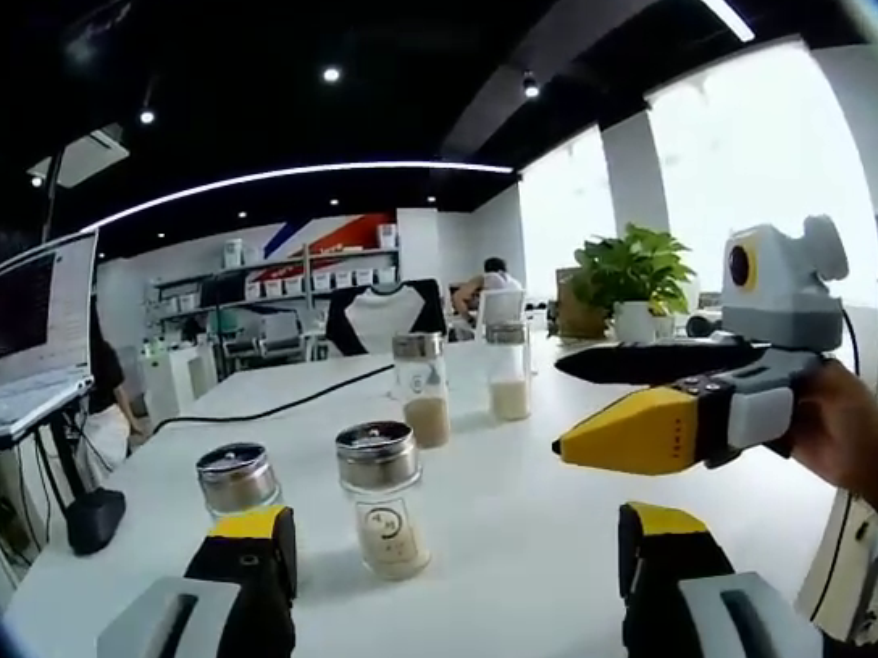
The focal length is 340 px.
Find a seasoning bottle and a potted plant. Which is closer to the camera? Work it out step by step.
Seasoning bottle: at (418, 353), depth ≈ 34.7 cm
Potted plant: at (630, 278), depth ≈ 85.5 cm
Depths: 34.7 < 85.5
Closer to the camera: seasoning bottle
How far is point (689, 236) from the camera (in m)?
2.062
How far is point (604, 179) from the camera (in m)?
2.765
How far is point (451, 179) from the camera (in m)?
4.638
